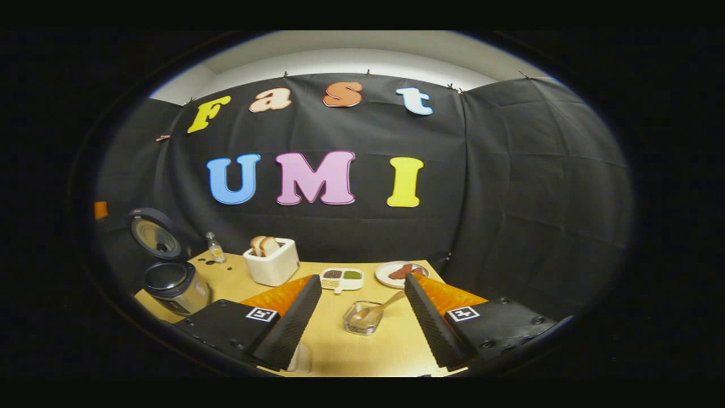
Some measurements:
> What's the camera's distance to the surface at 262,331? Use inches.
I'd say 2.1 inches.
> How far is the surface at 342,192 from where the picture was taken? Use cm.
The depth is 81.9 centimeters.
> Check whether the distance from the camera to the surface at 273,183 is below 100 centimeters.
yes
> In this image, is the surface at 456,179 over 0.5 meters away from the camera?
yes
